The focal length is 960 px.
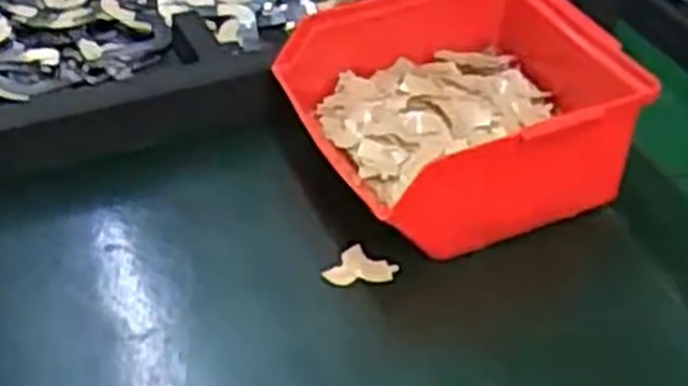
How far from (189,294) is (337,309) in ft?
0.204

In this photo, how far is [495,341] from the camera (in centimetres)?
39.5

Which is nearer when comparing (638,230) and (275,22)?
(638,230)

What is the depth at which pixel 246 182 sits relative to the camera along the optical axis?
0.439 m

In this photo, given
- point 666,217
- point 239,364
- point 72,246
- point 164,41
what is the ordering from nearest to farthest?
point 239,364
point 72,246
point 666,217
point 164,41

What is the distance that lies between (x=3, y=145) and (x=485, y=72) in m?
0.238

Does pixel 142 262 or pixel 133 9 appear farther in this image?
pixel 133 9

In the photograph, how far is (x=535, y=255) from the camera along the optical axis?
43.5cm

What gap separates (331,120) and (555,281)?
0.130 meters

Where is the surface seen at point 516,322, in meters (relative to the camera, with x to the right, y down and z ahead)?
(0.071, 0.054, 0.403)

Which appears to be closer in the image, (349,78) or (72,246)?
(72,246)

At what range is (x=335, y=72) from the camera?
0.479 meters

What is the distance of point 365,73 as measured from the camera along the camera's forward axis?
485 millimetres

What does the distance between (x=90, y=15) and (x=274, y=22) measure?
104 mm

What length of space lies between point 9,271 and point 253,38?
0.202 m

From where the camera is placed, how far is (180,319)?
391 mm

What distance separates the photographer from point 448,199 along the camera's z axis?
39.0 centimetres

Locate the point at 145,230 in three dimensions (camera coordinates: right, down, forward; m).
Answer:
(-0.088, 0.017, 0.423)

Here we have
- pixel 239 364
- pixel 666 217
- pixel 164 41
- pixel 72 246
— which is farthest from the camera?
pixel 164 41

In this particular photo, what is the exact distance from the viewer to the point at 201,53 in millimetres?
498

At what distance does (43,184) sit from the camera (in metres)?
0.427

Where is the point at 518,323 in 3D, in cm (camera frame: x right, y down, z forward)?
(7.2, 5.4, 40.2)

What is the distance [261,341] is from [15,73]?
0.684 feet
